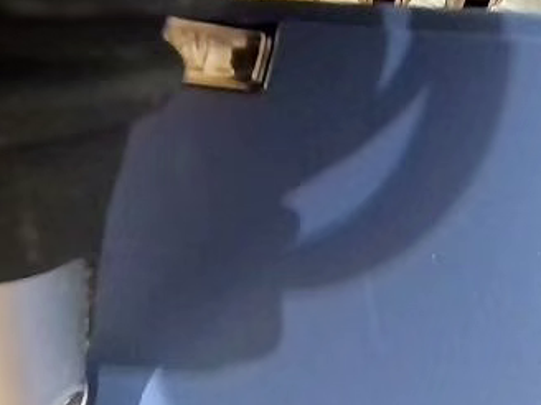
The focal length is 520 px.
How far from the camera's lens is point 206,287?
8.9cm

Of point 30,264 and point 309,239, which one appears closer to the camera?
point 30,264

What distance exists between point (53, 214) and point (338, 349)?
0.168ft

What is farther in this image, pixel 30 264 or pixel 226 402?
pixel 226 402

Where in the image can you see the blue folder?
(515, 310)

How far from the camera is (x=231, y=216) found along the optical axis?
9.1 centimetres

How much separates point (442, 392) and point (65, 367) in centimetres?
5.5

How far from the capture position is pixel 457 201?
0.277 feet

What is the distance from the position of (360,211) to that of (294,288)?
0.017m

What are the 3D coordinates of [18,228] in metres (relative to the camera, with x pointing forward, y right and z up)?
(0.048, -0.023, -0.002)

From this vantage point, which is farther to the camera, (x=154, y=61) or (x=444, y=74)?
(x=444, y=74)

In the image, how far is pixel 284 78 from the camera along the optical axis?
0.314ft

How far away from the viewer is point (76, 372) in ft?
0.212

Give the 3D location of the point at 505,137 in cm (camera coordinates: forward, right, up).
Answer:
(8.4, 3.9, 1.1)

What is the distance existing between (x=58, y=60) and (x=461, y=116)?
0.066m

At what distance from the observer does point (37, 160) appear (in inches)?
1.81

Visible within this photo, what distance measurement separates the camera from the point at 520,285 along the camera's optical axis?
0.269ft

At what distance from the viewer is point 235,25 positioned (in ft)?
0.318
